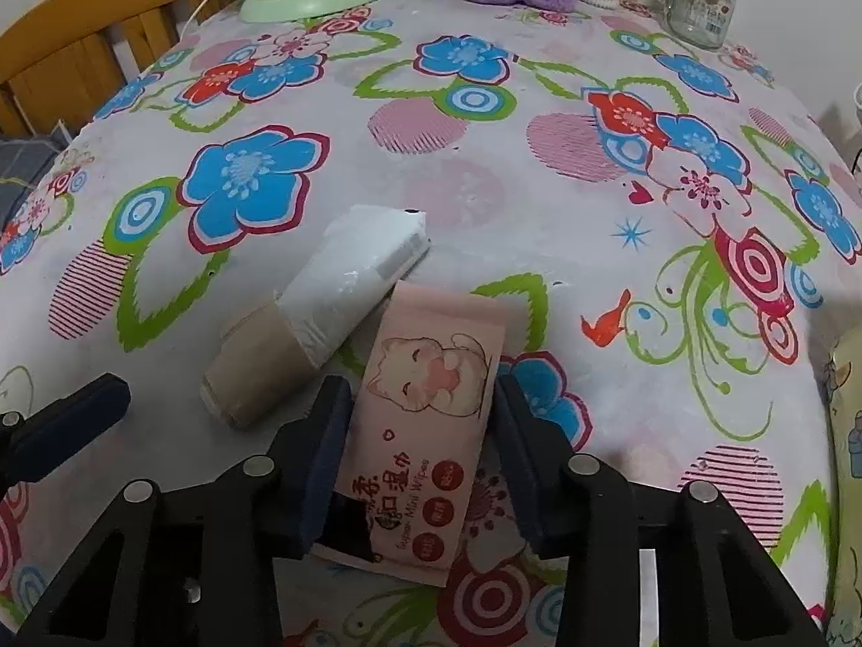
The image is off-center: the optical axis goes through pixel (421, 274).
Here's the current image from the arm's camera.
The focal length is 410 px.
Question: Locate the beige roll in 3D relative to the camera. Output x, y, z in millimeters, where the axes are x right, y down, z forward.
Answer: (-51, 28, 114)

